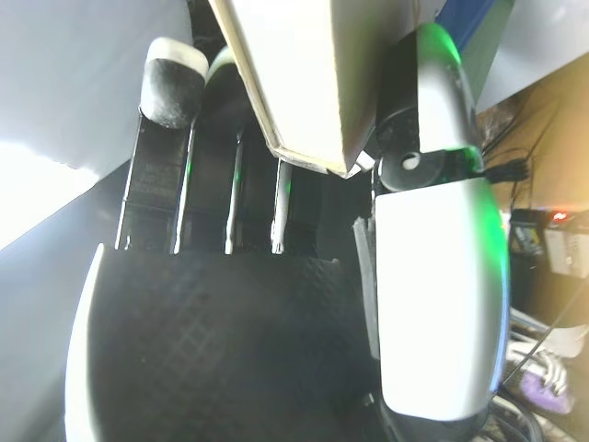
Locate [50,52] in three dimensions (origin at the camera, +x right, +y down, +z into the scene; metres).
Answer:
(-0.243, -0.182, 0.280)

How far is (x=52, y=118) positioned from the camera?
333 mm

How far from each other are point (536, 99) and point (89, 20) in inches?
40.11

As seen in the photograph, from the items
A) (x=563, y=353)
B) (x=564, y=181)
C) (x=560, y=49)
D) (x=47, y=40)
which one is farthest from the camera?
(x=563, y=353)

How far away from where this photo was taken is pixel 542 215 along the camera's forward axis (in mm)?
666

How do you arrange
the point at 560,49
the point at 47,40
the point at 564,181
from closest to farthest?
the point at 47,40 → the point at 560,49 → the point at 564,181

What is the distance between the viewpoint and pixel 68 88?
0.327 meters

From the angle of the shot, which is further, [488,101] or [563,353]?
[563,353]

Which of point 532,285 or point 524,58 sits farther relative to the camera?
point 532,285

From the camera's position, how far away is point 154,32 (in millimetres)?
382

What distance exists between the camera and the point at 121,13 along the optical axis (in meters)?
0.324

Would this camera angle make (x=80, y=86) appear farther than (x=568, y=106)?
No

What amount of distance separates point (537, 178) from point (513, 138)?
18.6cm

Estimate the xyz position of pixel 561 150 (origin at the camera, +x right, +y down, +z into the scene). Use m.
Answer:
(0.605, -0.216, 0.698)

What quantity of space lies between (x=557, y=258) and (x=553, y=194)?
0.504ft

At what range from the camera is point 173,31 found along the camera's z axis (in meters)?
0.413

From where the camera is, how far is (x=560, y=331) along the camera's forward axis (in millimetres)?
865

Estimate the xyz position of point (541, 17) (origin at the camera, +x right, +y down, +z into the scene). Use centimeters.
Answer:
(28.8, -27.4, 35.5)

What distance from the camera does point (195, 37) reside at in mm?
468

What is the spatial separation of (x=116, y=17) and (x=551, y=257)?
0.926m

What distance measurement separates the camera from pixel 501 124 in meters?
0.889

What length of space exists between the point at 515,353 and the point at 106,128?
4.327ft

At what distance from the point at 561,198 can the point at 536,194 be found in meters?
0.053
